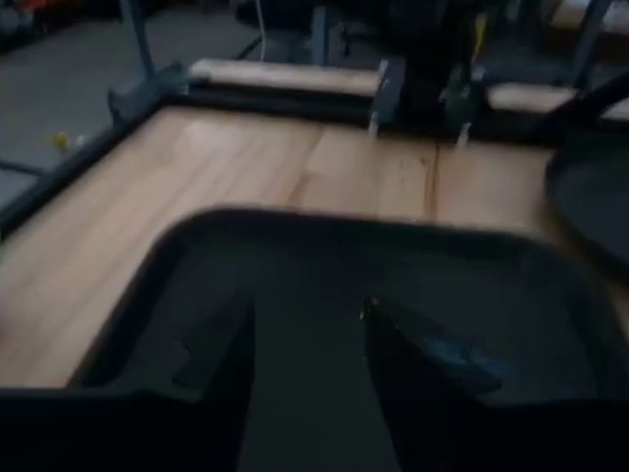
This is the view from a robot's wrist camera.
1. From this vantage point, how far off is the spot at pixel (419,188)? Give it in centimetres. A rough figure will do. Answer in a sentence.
The distance from the camera to the spot at pixel (419,188) is 46 centimetres.
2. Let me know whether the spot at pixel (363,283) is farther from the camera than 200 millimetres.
Yes
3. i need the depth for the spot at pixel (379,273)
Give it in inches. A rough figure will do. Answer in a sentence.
The camera sees the spot at pixel (379,273) at a depth of 14 inches.
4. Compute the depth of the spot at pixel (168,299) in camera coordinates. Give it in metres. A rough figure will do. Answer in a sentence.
Relative to the camera, the spot at pixel (168,299) sits at a depth of 0.33 metres.
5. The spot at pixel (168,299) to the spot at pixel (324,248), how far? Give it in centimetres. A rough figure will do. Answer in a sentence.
The segment joining the spot at pixel (168,299) and the spot at pixel (324,248) has a length of 14 centimetres.
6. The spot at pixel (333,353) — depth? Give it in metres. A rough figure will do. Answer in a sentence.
The camera is separated from the spot at pixel (333,353) by 0.30 metres.
